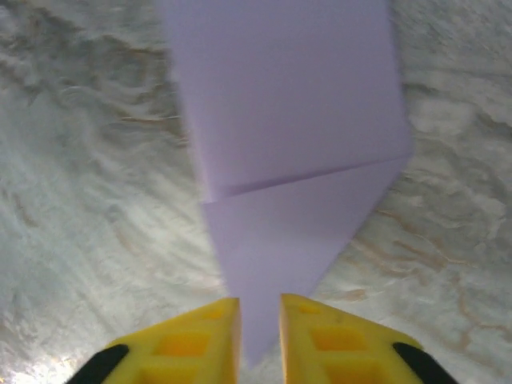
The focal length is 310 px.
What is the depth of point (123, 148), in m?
0.198
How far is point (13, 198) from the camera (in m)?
0.239
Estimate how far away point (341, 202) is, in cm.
14.9
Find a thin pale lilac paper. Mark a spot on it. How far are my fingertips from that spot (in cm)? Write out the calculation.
Where the fingertips would meet: at (260, 310), depth: about 9.3 cm
Thin pale lilac paper: at (294, 112), depth: about 15.6 cm
Forward = object depth - fingertip depth = 15.6 - 9.3 = 6.3 cm
Right of the fingertips: about 1.7 cm
Down from the fingertips: about -7.5 cm
Total distance = sqrt(forward^2 + right^2 + down^2) = sqrt(6.3^2 + 1.7^2 + (-7.5)^2) = 9.9 cm
